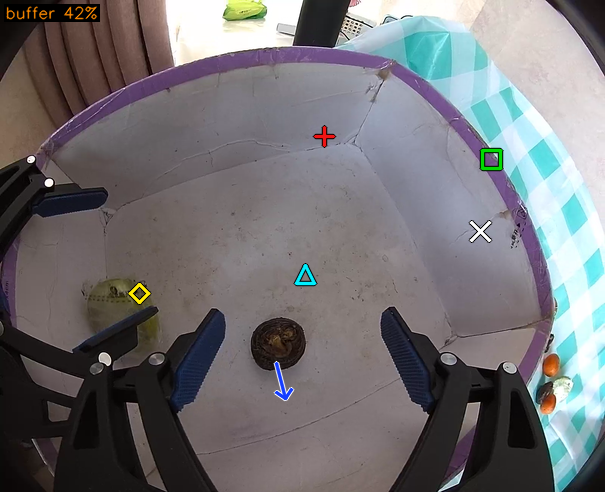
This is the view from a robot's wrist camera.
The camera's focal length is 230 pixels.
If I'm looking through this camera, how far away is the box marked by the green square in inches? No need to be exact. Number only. 5
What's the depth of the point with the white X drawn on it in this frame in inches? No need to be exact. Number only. 6
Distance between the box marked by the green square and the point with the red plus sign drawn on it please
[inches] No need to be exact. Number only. 6
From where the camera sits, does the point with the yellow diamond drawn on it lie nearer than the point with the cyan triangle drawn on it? Yep
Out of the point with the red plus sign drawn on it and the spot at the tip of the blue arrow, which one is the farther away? point with the red plus sign drawn on it
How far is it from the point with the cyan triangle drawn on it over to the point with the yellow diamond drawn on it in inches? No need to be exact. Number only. 5
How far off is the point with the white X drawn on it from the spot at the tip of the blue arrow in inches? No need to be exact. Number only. 8
